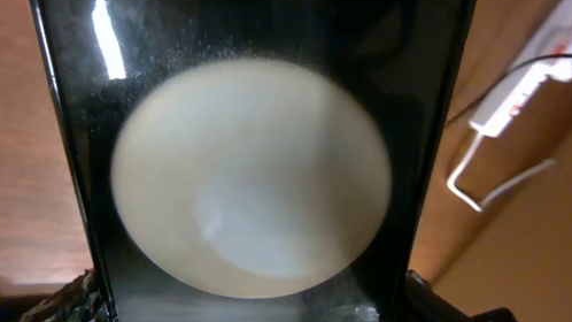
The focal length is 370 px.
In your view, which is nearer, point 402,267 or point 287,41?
point 287,41

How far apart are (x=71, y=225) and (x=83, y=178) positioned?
0.253 m

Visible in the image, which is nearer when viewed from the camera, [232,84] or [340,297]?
[232,84]

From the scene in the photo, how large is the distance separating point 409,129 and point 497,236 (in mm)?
917

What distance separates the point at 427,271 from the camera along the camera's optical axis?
0.845 meters

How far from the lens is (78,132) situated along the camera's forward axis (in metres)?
0.070

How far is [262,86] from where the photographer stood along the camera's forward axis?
6.9cm

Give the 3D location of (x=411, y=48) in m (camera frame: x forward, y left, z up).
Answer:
(0.068, -0.022, 0.020)

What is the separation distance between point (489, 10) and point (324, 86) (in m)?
0.454

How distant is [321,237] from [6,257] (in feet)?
0.968

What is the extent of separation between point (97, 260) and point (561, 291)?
0.894 m

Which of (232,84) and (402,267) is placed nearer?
(232,84)

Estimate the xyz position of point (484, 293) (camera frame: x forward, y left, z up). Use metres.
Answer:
(0.832, -0.425, -0.286)

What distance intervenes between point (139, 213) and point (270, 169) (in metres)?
0.030

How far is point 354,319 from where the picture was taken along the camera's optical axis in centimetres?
9.5

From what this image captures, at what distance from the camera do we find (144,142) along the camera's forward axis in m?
0.072

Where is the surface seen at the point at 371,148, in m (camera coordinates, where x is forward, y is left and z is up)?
(0.076, -0.017, 0.002)

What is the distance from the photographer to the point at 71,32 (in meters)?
0.062

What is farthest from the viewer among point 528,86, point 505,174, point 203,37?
point 505,174

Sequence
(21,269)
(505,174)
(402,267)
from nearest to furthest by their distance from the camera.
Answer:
(402,267) → (21,269) → (505,174)

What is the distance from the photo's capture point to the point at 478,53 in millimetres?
469

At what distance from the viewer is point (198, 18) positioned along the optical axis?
6.3cm

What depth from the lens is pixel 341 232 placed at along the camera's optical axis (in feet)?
0.274
